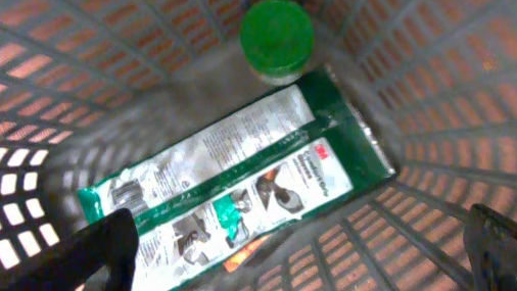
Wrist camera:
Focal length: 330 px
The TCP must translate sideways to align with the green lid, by 0.025 m left.
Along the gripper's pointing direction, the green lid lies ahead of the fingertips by 0.239 m.
